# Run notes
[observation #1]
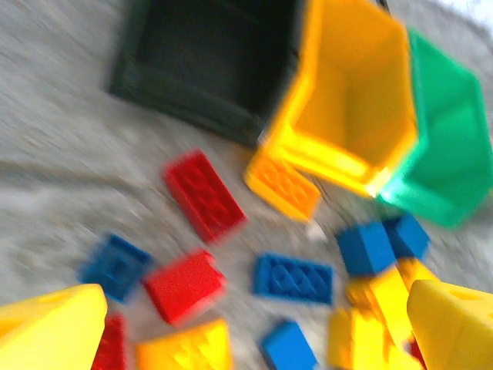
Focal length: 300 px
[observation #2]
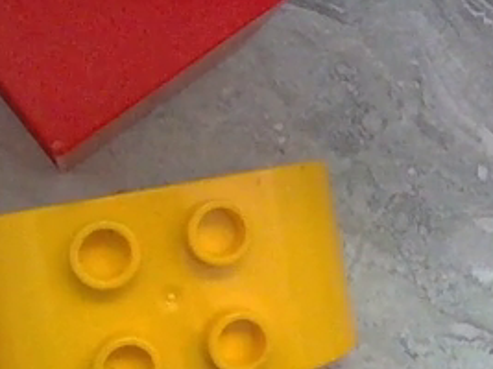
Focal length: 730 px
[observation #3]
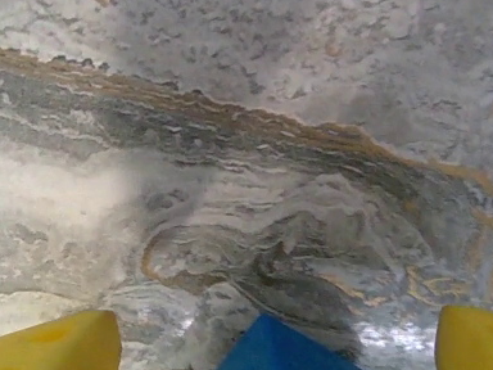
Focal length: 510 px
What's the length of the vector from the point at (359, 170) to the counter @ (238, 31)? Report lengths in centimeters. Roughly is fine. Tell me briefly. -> roughly 4 cm
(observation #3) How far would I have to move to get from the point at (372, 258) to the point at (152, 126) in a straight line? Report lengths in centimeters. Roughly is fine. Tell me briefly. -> Best guess: 5 cm.
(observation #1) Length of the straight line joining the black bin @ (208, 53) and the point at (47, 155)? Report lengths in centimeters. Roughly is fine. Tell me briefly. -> They're about 17 cm apart.
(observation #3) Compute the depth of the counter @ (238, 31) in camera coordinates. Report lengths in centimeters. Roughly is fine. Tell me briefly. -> Depth: 9 cm.
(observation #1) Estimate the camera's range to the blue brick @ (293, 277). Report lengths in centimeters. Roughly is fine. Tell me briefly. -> The camera is 23 cm from the blue brick @ (293, 277).
